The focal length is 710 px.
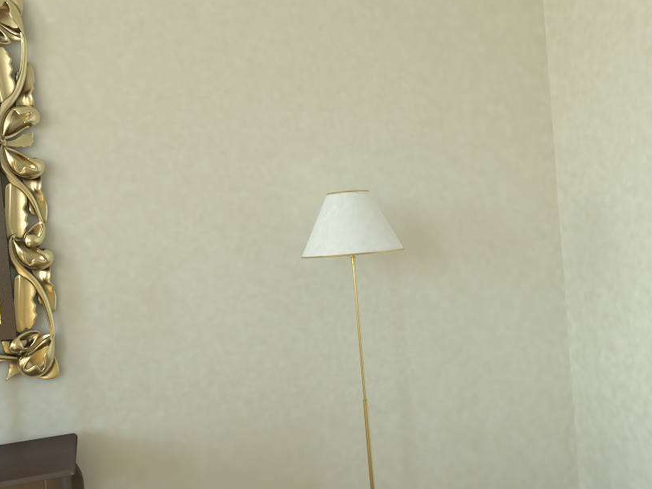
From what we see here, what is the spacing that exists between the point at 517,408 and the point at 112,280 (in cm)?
184

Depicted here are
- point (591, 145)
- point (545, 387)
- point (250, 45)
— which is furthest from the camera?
point (545, 387)

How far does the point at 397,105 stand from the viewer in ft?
9.94

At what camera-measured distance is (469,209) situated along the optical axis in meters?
3.13

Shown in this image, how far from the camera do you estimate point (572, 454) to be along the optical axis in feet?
10.7

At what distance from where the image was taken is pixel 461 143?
3123 mm

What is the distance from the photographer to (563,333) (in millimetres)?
3273

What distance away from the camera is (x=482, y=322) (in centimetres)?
314

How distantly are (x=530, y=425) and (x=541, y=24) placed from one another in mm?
1826

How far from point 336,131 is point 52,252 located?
3.91 ft

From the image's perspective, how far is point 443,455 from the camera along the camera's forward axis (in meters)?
3.07

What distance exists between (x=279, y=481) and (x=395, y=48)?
185 centimetres

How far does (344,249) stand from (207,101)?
842 mm

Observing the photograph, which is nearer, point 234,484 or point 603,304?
point 234,484

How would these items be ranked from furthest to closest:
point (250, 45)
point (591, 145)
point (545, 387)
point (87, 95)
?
point (545, 387) → point (591, 145) → point (250, 45) → point (87, 95)

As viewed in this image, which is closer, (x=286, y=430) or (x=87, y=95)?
(x=87, y=95)

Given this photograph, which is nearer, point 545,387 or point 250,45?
point 250,45

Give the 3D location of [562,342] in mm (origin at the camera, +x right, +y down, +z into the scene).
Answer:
(1091, 452, 3268)

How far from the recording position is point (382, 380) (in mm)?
2988

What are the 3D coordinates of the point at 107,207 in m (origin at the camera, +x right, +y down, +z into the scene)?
(-0.81, -0.14, 2.66)

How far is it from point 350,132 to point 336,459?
1352 mm

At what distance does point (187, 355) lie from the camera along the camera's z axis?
2.74 meters

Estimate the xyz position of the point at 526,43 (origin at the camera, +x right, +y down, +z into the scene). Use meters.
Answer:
(0.91, -0.91, 3.24)
